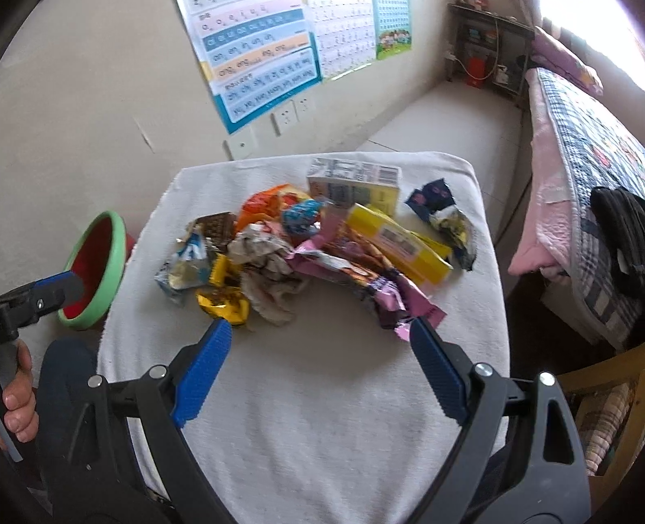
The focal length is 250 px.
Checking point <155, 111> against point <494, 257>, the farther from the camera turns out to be point <155, 111>.
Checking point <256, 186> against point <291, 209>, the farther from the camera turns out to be point <256, 186>.
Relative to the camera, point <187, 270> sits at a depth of 0.272 meters.
